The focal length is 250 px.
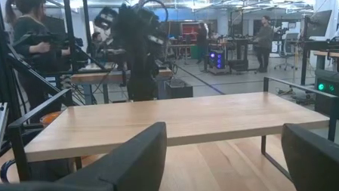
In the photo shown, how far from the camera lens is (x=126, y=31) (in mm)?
593

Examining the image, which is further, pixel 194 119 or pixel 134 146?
pixel 194 119

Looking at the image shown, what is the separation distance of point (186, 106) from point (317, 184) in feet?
1.25

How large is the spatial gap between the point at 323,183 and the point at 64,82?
2.21 meters

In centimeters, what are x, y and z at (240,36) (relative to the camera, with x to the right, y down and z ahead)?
(149.7, -123.9, 497.9)

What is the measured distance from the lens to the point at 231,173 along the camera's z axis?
1.583 feet

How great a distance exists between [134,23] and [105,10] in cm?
8.9

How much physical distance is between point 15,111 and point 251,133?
672 millimetres

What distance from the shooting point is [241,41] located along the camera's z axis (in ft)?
16.39

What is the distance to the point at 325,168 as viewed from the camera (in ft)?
0.23

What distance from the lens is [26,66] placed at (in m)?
0.70

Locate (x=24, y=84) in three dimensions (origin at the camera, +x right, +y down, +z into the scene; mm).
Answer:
(-414, -33, 746)

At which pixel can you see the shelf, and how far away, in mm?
(197, 118), 376 mm

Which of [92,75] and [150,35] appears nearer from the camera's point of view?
[150,35]

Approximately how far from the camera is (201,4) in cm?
487.7

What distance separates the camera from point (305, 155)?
80mm

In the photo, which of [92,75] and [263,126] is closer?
[263,126]

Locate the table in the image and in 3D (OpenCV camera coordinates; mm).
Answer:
(175,118), at (9, 37, 386)

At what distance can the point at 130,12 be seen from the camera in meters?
0.58
